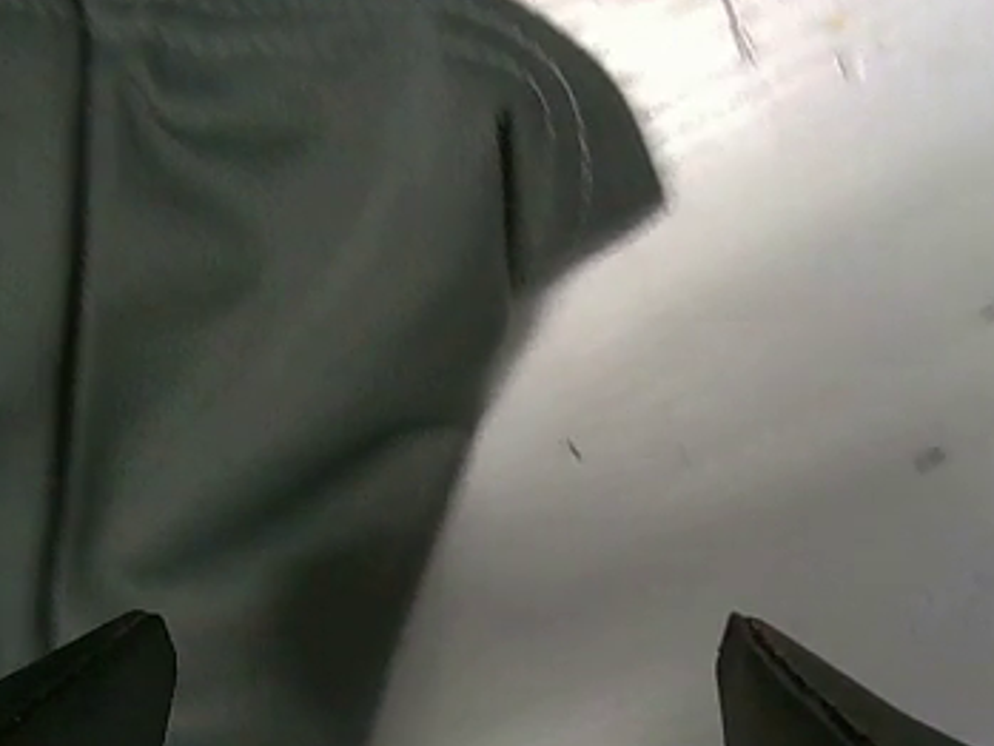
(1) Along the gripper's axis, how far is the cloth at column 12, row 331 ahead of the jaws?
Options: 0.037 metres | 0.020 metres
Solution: 0.037 metres
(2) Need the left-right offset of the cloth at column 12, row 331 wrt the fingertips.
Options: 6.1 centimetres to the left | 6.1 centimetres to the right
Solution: 6.1 centimetres to the left
